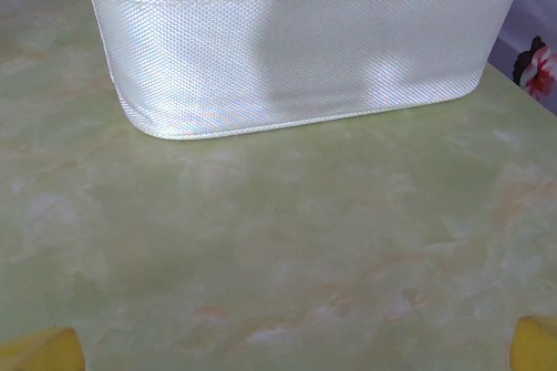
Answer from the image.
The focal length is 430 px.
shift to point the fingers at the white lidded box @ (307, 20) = Right: 0.7 centimeters and up: 5.5 centimeters.
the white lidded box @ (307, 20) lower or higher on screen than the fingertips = Higher.
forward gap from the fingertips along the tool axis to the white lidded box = 13.1 centimeters.
